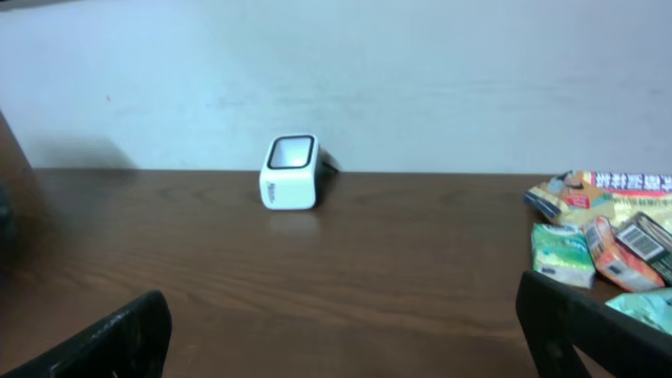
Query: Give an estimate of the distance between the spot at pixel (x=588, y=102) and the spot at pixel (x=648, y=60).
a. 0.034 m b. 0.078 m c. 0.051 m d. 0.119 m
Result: b.
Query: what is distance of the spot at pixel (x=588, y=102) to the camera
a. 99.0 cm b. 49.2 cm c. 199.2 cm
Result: b.
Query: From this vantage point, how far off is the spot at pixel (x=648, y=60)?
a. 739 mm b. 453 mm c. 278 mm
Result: b.
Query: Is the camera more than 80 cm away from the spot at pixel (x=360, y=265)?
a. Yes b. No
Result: b.
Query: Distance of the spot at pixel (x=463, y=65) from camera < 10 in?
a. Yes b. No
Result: b.
